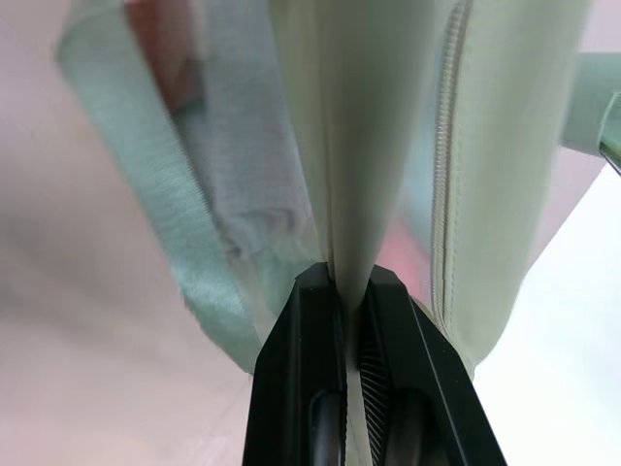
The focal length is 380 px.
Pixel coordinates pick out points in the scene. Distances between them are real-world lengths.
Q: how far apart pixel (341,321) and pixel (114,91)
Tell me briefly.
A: ~11.8cm
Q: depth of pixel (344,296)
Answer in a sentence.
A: It's 7.5cm away.
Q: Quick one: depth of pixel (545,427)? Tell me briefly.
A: Looks like 52.0cm.
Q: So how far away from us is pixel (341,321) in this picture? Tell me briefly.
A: 6.8cm from the camera.
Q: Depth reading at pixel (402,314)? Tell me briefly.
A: Close to 7.0cm.
